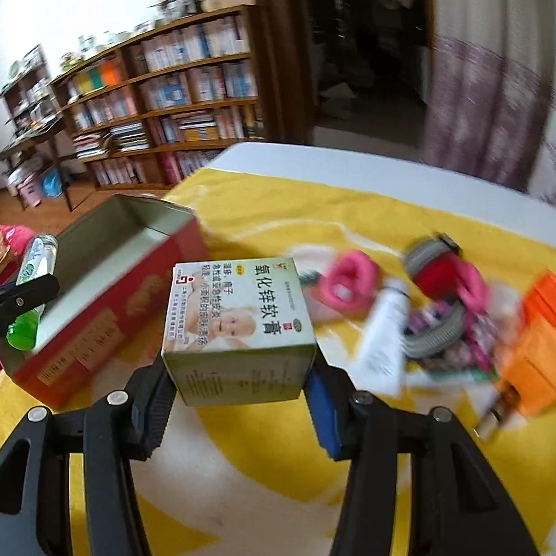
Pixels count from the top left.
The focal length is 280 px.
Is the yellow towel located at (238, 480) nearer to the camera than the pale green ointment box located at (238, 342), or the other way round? The pale green ointment box is closer.
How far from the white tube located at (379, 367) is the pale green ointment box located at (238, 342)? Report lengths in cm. The distance is about 14.9 centimetres.
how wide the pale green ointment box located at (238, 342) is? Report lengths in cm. Maybe 4.8 centimetres.
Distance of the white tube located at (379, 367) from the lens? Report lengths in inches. It's about 7.1 inches away.
